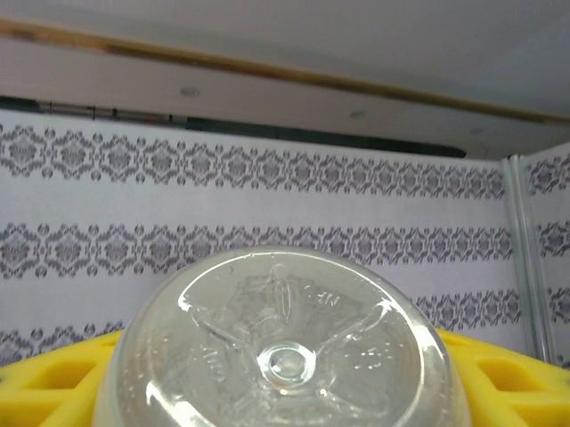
Question: How far is the spot at (382, 103) from me, looking through this camera?
1) 2.9 m
2) 4.1 m
3) 2.0 m
Answer: 1

Question: I want to know how far the spot at (433, 121) is from the camera.
1) 7.8 m
2) 3.2 m
3) 5.0 m
Answer: 2

Question: Check the photo: how much farther is the spot at (540, 104) than the spot at (77, 144)?
1) 2.5 m
2) 4.5 m
Answer: 1

Question: Quick one: the spot at (313, 110) nearer the lens than the spot at (92, 19)?
1) No
2) Yes
Answer: 1

